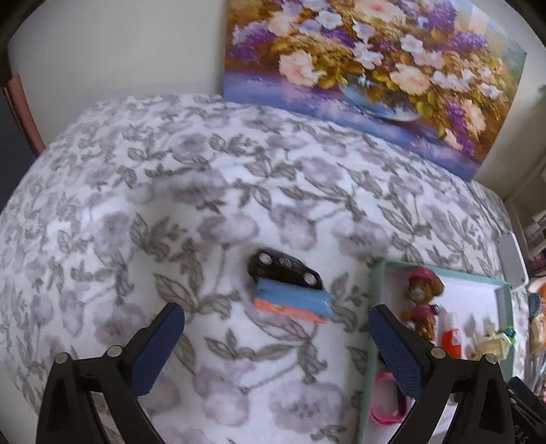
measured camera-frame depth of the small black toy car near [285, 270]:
19.5 centimetres
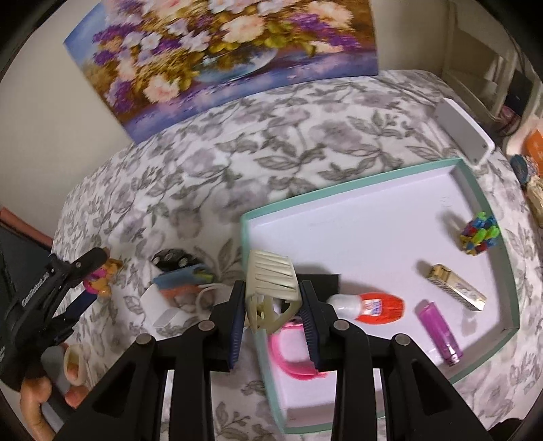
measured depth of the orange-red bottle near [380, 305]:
14.6 centimetres
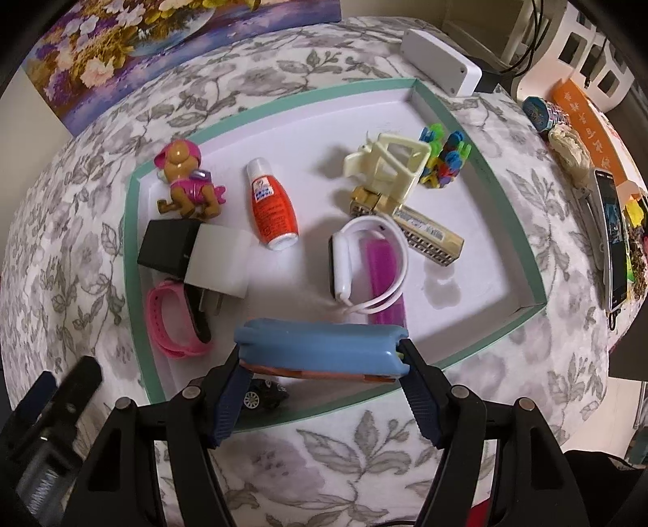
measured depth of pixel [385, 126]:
19.1 centimetres
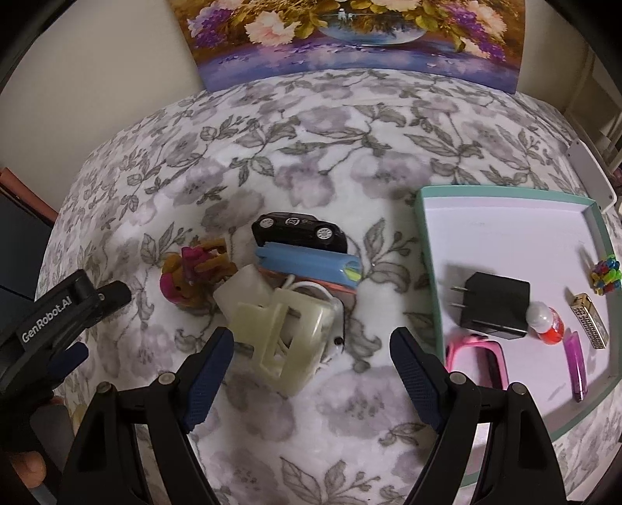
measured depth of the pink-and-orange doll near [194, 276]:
16.1 centimetres
